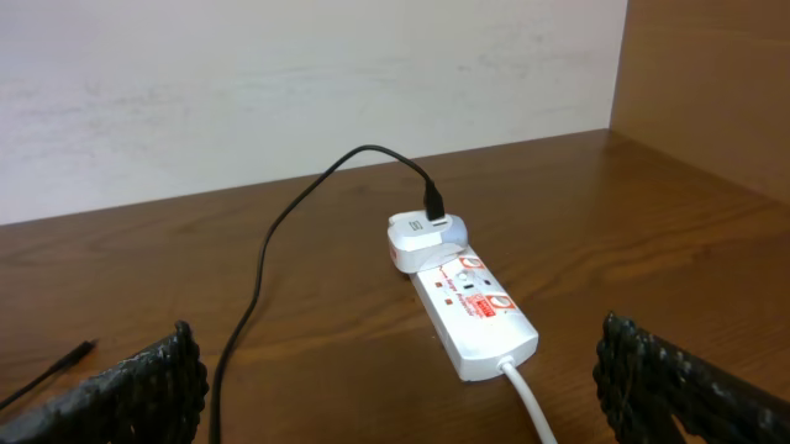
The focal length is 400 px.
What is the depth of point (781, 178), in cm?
46.1
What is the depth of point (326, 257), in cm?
42.9
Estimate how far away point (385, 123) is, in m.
0.613
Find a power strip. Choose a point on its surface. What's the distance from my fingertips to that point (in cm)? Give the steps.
Where the fingertips would meet: pixel (390, 367), depth ≈ 9.5 cm
Power strip: pixel (486, 332), depth ≈ 28.6 cm
Forward = object depth − fingertip depth = 28.6 − 9.5 = 19.1 cm
Right of the fingertips ≈ 6.9 cm
Down from the fingertips ≈ 4.5 cm
Distance = √(forward² + right² + down²) = √(19.1² + 6.9² + 4.5²) = 20.8 cm
